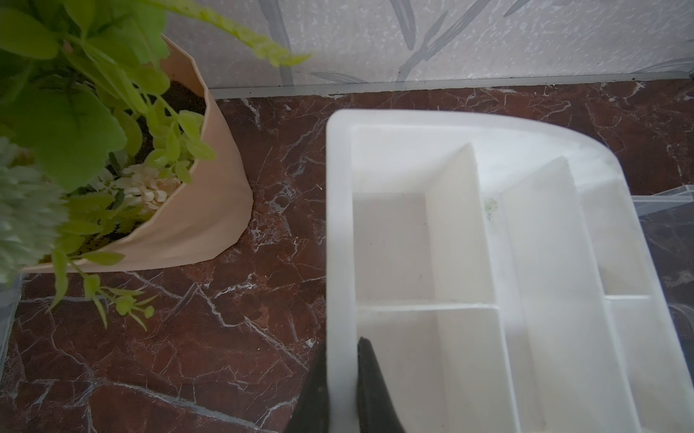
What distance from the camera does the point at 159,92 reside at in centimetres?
11.8

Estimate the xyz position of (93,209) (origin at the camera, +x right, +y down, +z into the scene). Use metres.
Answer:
(-0.147, -0.003, 0.142)

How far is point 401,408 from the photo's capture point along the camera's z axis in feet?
0.43

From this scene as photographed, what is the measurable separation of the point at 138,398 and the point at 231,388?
4.29 inches

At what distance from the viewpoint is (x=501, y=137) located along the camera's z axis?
115 millimetres

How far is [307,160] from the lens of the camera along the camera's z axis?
381 mm

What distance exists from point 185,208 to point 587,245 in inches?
10.02

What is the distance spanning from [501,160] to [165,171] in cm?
20.2

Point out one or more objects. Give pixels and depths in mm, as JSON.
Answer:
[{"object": "potted plant", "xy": [112, 149], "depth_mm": 113}]

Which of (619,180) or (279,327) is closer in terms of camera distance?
(619,180)

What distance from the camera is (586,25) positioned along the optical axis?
38.5cm

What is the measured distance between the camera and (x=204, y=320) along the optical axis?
31.6 centimetres

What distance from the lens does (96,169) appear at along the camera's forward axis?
104mm

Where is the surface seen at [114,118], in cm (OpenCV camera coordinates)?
(-11.1, -4.4, 11.6)

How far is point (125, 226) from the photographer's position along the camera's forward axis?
177 millimetres

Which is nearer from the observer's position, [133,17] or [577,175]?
[133,17]

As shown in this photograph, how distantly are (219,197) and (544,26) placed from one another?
527 millimetres

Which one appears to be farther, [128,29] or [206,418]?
[206,418]
